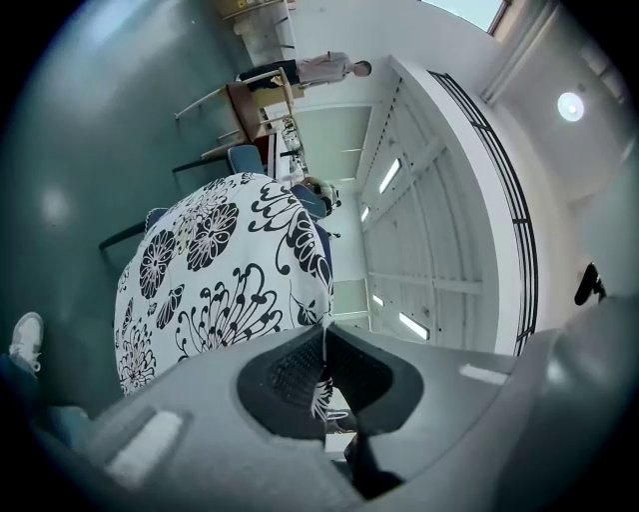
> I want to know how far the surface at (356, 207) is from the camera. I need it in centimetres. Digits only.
528.1
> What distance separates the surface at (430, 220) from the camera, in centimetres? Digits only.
216.0
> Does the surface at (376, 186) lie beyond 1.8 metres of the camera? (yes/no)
yes
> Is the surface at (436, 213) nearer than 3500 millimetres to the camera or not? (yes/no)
yes
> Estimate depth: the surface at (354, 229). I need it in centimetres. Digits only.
522.9
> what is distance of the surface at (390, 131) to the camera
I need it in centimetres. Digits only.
272.3
